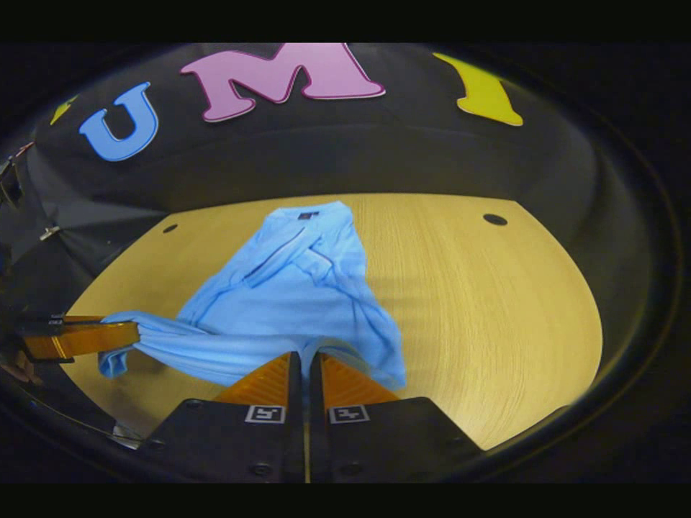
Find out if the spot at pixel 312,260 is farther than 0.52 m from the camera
No.
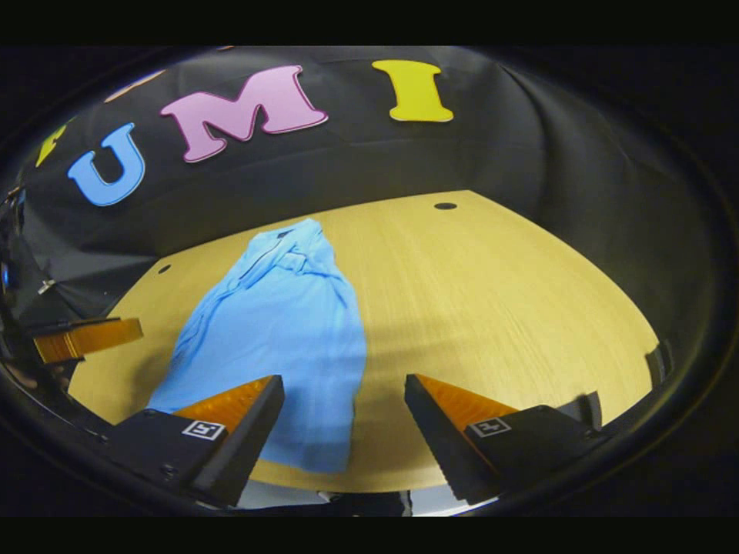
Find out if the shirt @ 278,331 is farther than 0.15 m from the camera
Yes.
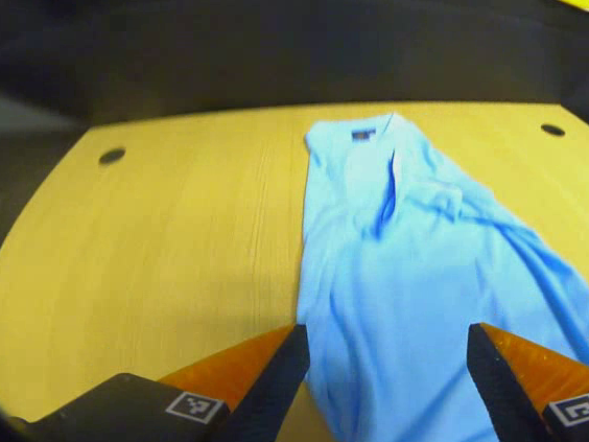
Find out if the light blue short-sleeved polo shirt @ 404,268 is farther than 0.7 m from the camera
No.
